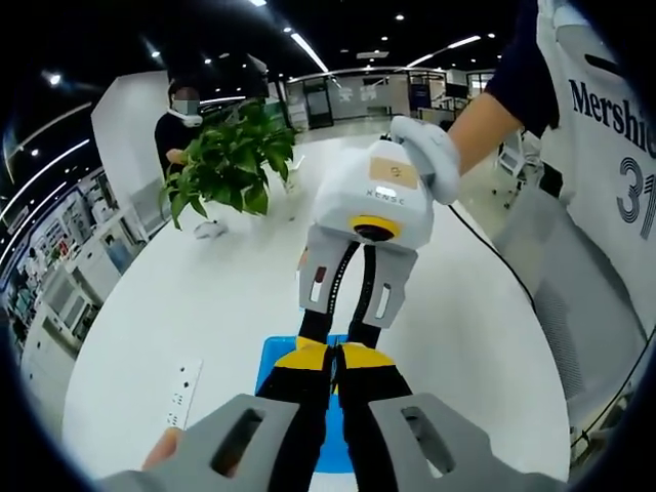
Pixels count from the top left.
Q1. I'd like to know the distance between point (341, 287) and point (466, 377). Report lengths in inches. Roughly is fine. Tell me briefly.
A1. Just about 10 inches.

Q2. Please compute the straight-line distance between point (493, 213) and point (402, 249). Report lengths in inches. Roughly is fine. Tell me briefly.
A2. That's roughly 89 inches.

Q3. Checking: how far is point (457, 93) from my camera right now in inches? Roughly is fine. Tell me briefly.
A3. About 137 inches from the camera.

Q4. is point (341, 287) behind point (236, 369) depth-wise
Yes or no?
A4. yes

Q5. what's the gap in depth from point (438, 186) to point (493, 213)
Report lengths in inches. Roughly is fine. Tell me briefly.
A5. Close to 64 inches.

Q6. How far off is point (402, 249) from whoever took this picture in inches? Roughly is fine. Tell me briefly.
A6. I'd estimate 6 inches.

